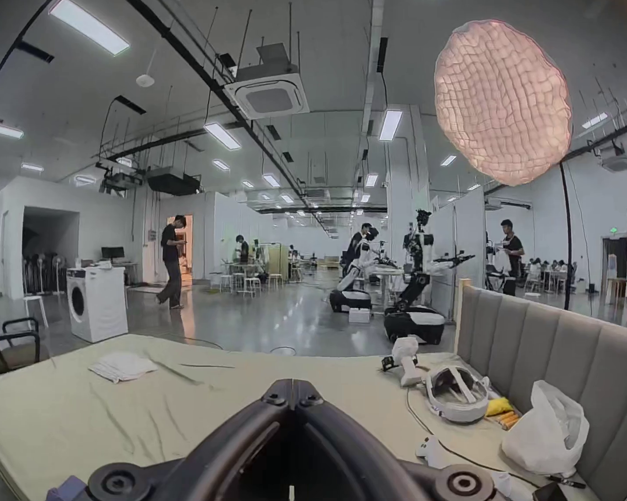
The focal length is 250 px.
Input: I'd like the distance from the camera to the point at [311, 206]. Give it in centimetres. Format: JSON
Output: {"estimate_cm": 816.3}
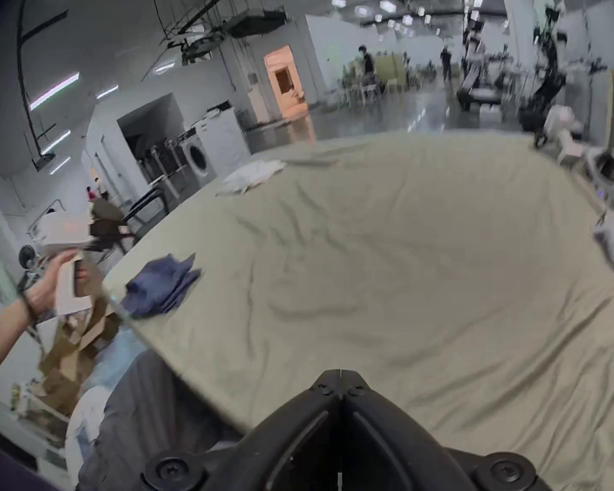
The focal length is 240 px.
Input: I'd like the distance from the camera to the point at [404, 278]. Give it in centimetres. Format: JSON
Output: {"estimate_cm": 34.5}
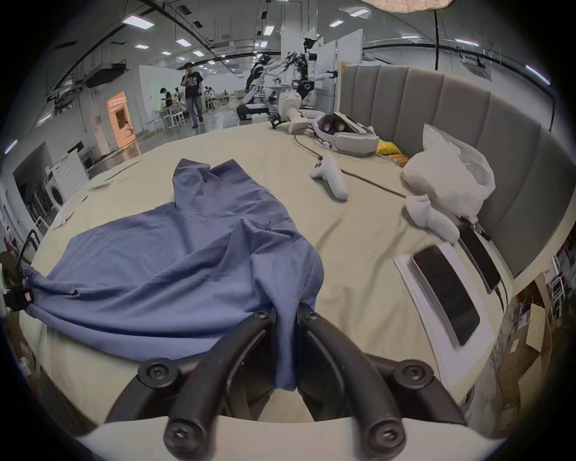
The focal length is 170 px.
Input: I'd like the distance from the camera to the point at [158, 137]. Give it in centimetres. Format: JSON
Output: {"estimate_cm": 344.4}
